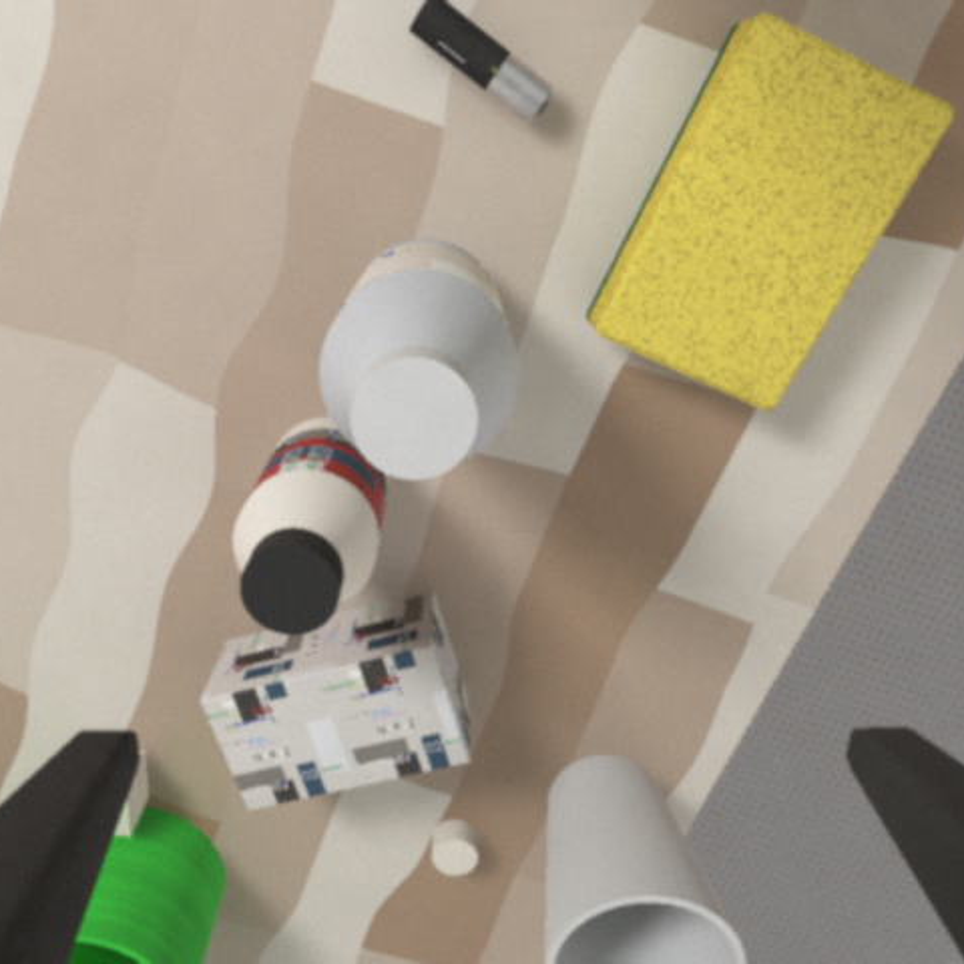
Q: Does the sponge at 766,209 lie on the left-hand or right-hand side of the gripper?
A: Right, I think.
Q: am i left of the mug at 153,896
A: no
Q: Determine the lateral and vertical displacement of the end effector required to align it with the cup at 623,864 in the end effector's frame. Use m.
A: The offset is 0.070 m to the right and 0.186 m down.
